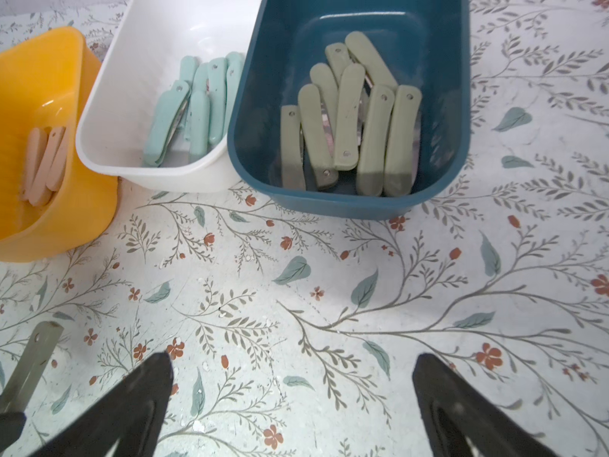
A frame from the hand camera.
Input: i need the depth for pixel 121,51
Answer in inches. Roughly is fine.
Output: 10 inches.
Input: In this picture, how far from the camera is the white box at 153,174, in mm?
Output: 198 millimetres.
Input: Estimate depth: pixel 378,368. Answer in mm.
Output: 194 millimetres.
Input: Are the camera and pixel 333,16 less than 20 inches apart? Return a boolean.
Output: True
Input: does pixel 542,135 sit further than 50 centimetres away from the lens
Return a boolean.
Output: False
